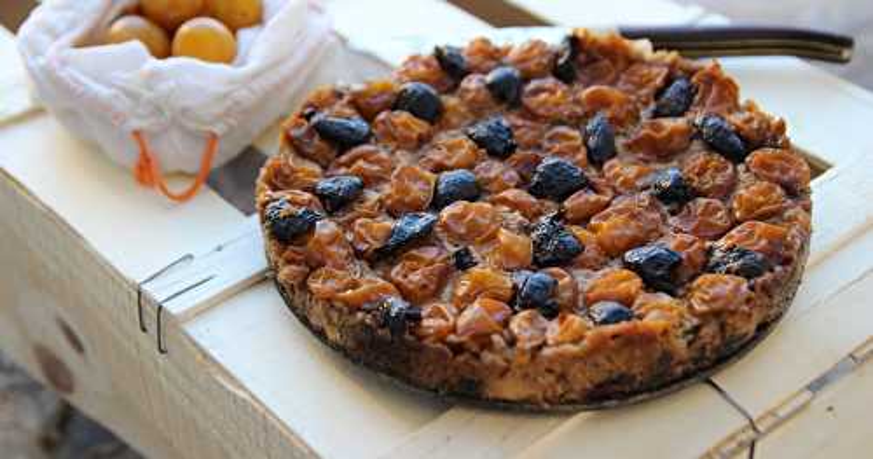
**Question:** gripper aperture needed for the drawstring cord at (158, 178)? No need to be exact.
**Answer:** Roughly 4 centimetres.

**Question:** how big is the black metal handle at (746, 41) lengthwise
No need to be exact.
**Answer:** Roughly 13 centimetres.

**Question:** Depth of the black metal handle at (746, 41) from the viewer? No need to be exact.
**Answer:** Roughly 102 centimetres.

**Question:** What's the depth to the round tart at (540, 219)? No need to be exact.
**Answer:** Roughly 85 centimetres.

